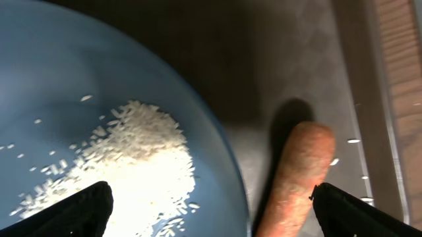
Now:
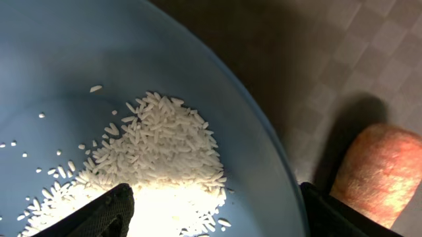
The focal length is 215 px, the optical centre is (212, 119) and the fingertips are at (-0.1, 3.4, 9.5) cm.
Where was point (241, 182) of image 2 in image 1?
[206, 170]
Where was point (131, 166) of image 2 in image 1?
[116, 162]
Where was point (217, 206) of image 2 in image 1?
[188, 192]
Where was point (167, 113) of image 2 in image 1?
[145, 116]
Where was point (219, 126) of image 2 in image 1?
[188, 127]
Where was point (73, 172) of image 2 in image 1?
[64, 168]
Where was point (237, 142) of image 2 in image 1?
[202, 139]
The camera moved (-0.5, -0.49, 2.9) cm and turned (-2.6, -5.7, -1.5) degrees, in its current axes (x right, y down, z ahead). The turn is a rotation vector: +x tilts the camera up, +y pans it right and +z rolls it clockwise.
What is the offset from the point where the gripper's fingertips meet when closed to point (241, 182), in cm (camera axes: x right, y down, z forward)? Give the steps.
Match in image 1: (206, 170)
Lens distortion: small
Corrected for the turn = (206, 170) rotated by (2.6, 5.7, 1.5) degrees = (226, 160)
Shift in y = 160 - 182 = -22 px
Pixels from centre = 160 - 119 = 41 px
Depth = (focal length · move down - pixels from centre · move ahead) / shift = (215 · (-0.49) - 41 · 2.9) / (-22) = (-105.35 - 118.9) / (-22) = -224.25 / (-22) = 10.2 cm
Right of the camera = (x - centre x) · depth / focal length = (241 - 212) · 10.2 / 215 = 1.4 cm
Down from the camera = (y - centre y) · depth / focal length = (182 - 119) · 10.2 / 215 = 3.0 cm
From the fingertips = (right, down, depth) - fingertips = (1.4, 3.0, 10.2) - (-0.1, 3.4, 9.5) = (1.5, -0.4, 0.7) cm
Between the fingers? maybe
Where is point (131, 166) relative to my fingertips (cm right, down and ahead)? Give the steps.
Match in image 1: (116, 162)
Lens distortion: small
Corrected for the turn = (116, 162) rotated by (2.6, 5.7, 1.5) degrees = (140, 148)
Shift in y = 148 - 166 = -18 px
Pixels from centre = 148 - 119 = 29 px
Depth = (focal length · move down - pixels from centre · move ahead) / shift = (215 · (-0.49) - 29 · 2.9) / (-18) = (-105.35 - 84.1) / (-18) = -189.45 / (-18) = 10.5 cm
Right of the camera = (x - centre x) · depth / focal length = (131 - 212) · 10.5 / 215 = -4.0 cm
Down from the camera = (y - centre y) · depth / focal length = (166 - 119) · 10.5 / 215 = 2.3 cm
From the fingertips = (right, down, depth) - fingertips = (-4.0, 2.3, 10.5) - (-0.1, 3.4, 9.5) = (-3.9, -1.1, 1.0) cm
Between the fingers? maybe
